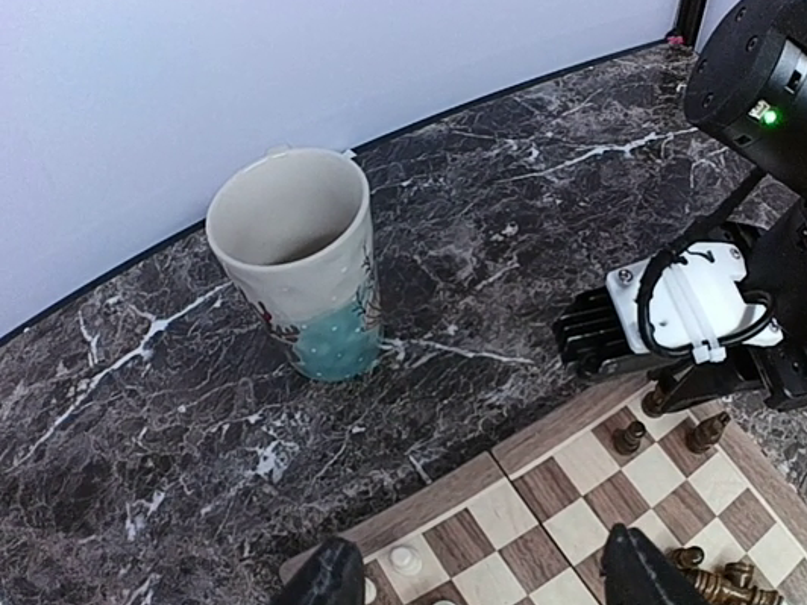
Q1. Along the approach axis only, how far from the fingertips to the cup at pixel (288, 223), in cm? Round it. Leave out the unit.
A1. 24

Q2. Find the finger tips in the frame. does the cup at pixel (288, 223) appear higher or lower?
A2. higher

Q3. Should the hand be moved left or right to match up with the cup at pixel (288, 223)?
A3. left

